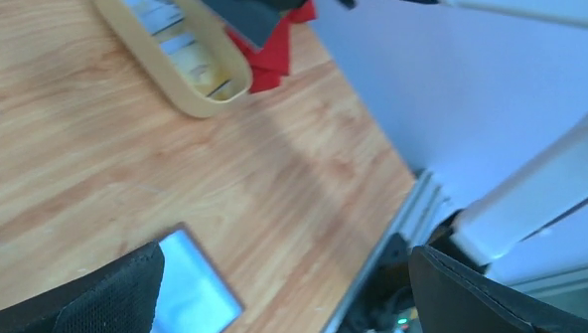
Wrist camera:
(1) Using depth, how far is the surface at <334, 293> from the surface at <445, 238> in cm?
Solution: 14.7
(2) what is distance of the surface at <557, 1> to the camera
In cm, please.
Solution: 34.7
(3) Give the depth of the surface at <445, 238> relative to the camera. In cm, please.
Solution: 47.8
(4) whats closer to the camera the surface at <58, 137> or the surface at <334, 293>
Solution: surface at <58, 137>
(5) Where along the depth axis is the surface at <31, 123>, counting from the camera in cm?
Solution: 36.0
(6) Now find how far the surface at <58, 137> is from the surface at <218, 228>. In cm, please.
Solution: 17.1
